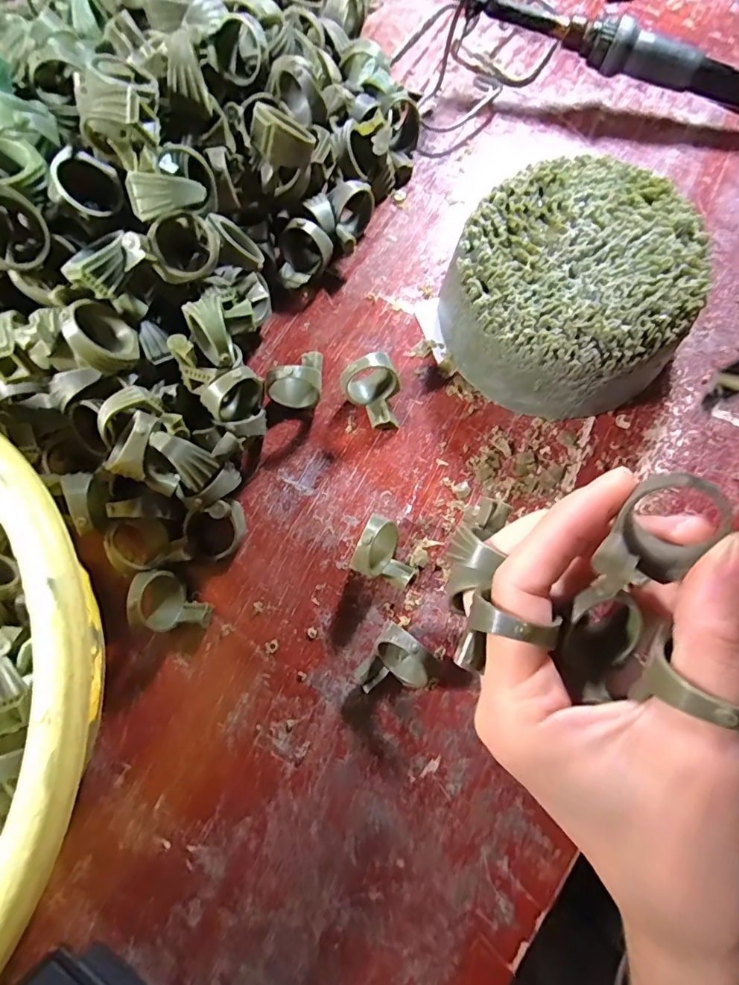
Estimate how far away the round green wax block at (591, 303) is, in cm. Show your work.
Edge pixels: (441, 286), (710, 286)
Real size ≈ 12.1 cm
Apparent size = 710 − 441 = 269 px
Focal length ≈ 470 px
Depth = focal length × real size ÷ apparent size = 470 × 12.1 ÷ 269 = 21.1 cm
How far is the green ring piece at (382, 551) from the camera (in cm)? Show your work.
Edge pixels: (356, 545), (416, 572)
Real size ≈ 2.8 cm
Apparent size = √((416 − 356)² + (572 − 545)²) = 66 px
Depth = focal length × real size ÷ apparent size = 470 × 2.8 ÷ 66 = 19.9 cm
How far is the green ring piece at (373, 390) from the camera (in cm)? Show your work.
Edge pixels: (373, 352), (373, 429)
Real size ≈ 3.6 cm
Apparent size = 429 − 352 = 77 px
Depth = focal length × real size ÷ apparent size = 470 × 3.6 ÷ 77 = 22.0 cm
